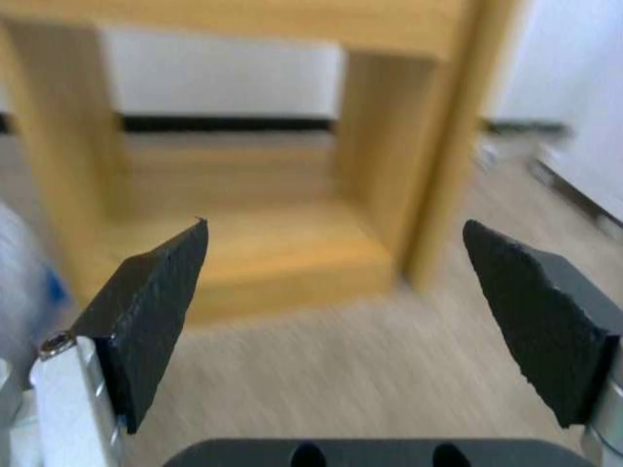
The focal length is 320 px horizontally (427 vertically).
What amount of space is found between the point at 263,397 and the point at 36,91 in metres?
0.434

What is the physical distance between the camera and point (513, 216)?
949mm

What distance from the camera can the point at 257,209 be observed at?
2.178 feet

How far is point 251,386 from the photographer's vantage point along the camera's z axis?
0.513 m

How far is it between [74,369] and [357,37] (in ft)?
1.357

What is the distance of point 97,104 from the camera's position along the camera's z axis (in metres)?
0.563

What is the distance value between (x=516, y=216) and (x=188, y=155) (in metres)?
0.952

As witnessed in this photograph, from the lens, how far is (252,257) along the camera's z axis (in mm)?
571

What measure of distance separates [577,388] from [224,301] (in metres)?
0.545

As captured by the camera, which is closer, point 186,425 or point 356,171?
point 186,425

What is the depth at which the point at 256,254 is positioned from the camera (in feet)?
1.892

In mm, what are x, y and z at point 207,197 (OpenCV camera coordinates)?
(-220, -58, 666)

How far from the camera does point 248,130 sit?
1.098 meters

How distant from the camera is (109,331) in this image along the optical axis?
0.070 m

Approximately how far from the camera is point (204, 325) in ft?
1.884

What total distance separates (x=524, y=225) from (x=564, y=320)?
102.3 cm

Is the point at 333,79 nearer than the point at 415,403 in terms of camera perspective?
No

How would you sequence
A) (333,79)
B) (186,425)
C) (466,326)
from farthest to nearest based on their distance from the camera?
(333,79), (466,326), (186,425)

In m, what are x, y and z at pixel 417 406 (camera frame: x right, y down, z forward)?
(0.180, 0.219, 0.526)

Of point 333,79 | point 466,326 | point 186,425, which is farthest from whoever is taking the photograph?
point 333,79

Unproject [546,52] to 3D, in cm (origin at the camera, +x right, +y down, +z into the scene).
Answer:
(96.2, -55.8, 126.3)

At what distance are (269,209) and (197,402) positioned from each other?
0.312m

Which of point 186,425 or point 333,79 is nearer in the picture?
point 186,425
